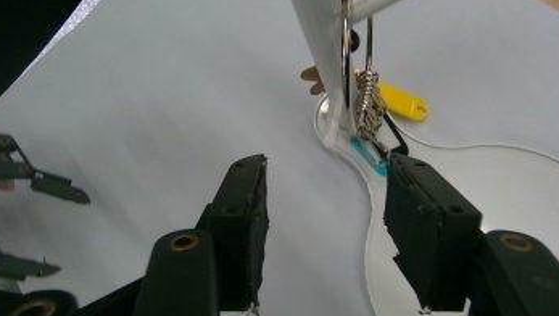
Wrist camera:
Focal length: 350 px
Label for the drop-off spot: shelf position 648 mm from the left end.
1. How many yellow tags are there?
One
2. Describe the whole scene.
A pair of dark gripper fingers reaches over a pale grey-white surface, with parts of another dark gripper visible at the left. Near the top, a bunch of items with a metal chain, a yellow tag and a small blue piece hangs by a white post on a white base.
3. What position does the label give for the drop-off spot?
The label gives 648 mm from the left end.
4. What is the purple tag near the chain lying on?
The tag is yellow, not purple; it's on a pale surface.
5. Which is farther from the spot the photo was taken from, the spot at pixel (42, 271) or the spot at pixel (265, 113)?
spot at pixel (265, 113)
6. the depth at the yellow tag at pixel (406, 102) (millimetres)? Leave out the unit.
263
